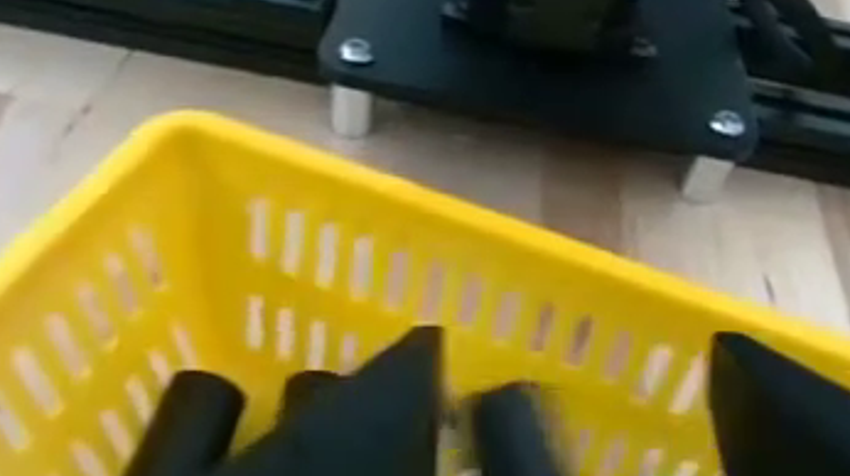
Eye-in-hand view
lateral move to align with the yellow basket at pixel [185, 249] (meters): left: 0.070
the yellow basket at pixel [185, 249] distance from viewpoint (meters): 0.148
